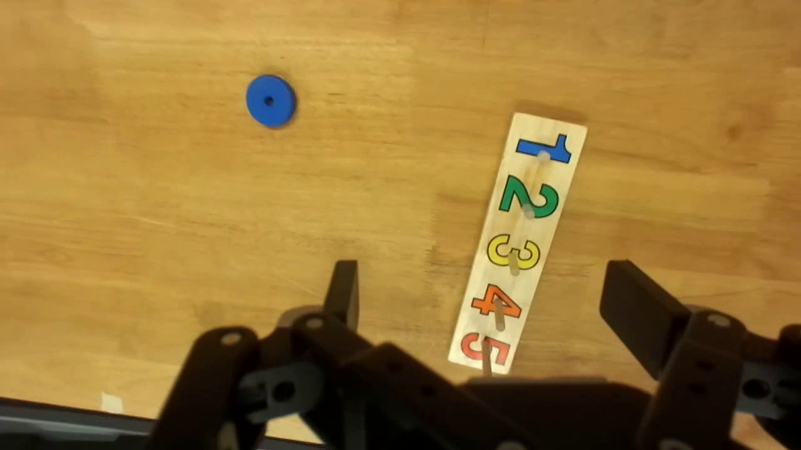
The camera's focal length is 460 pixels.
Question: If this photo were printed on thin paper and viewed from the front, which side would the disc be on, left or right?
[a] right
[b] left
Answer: [b] left

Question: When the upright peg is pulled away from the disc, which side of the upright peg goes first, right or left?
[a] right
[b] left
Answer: [a] right

